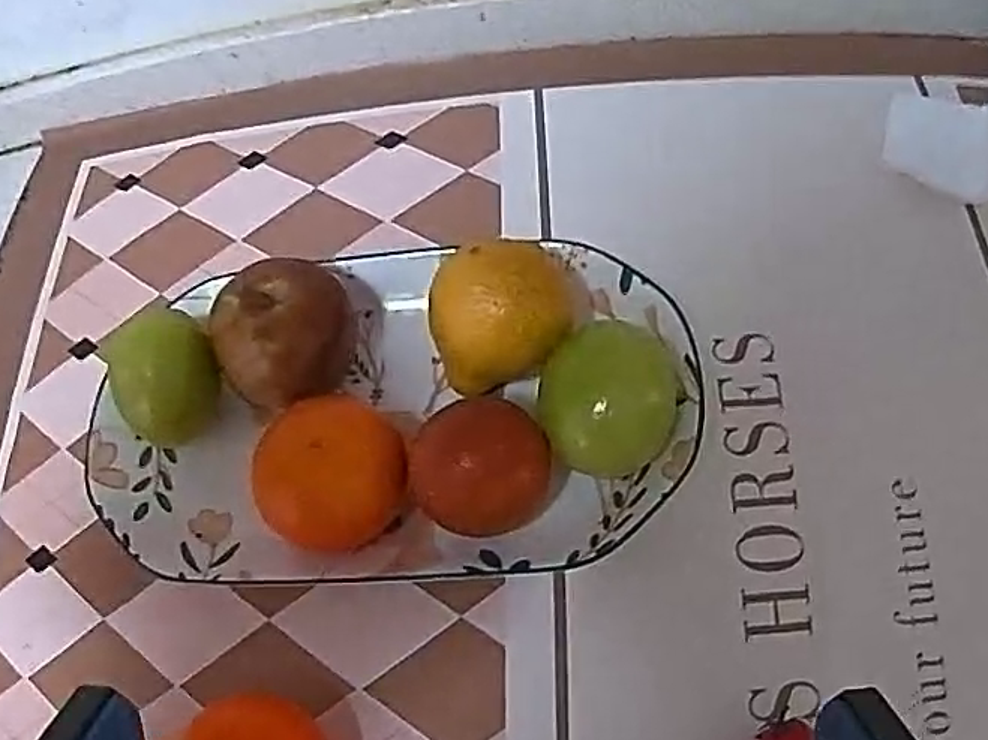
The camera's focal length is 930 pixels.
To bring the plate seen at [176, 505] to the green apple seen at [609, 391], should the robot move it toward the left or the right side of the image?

right

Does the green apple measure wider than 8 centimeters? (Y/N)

N

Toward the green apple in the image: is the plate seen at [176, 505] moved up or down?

up

